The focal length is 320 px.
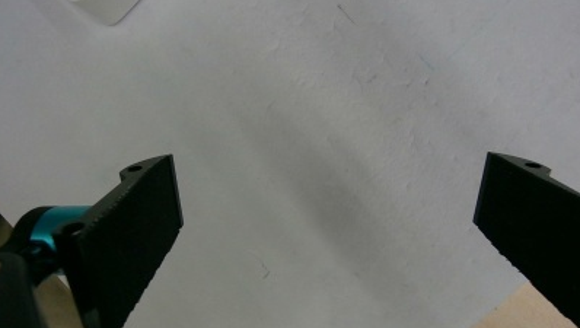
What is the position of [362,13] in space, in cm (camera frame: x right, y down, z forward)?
(4.1, -8.5, 17.9)

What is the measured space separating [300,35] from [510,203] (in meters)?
0.140

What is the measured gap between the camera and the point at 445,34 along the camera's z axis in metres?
0.176

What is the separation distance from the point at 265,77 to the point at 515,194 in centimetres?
13.9

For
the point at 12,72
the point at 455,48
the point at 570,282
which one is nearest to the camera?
the point at 570,282

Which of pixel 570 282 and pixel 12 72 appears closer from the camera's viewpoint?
pixel 570 282

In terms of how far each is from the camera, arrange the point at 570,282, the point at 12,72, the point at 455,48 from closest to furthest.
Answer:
1. the point at 570,282
2. the point at 455,48
3. the point at 12,72

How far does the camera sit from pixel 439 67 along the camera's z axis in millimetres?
177

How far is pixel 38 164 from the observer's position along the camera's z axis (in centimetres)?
19.8

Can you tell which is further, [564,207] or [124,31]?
[124,31]

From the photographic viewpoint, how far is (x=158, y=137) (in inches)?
7.50

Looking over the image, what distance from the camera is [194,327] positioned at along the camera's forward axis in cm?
19.2

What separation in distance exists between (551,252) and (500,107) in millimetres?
130

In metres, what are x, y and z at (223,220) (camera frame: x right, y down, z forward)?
(-0.039, 0.034, 0.189)

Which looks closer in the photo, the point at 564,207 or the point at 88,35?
the point at 564,207

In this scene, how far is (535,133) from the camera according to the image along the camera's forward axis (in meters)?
0.174

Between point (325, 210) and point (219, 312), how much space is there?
0.089m

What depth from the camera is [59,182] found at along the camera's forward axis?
0.645 ft

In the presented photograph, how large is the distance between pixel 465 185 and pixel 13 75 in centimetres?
27.9

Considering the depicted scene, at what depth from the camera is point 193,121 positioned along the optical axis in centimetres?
18.9

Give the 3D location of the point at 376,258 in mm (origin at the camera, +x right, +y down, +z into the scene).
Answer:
(50, 55, 183)

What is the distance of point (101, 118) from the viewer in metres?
0.193

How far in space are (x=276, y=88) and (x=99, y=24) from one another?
4.50 inches
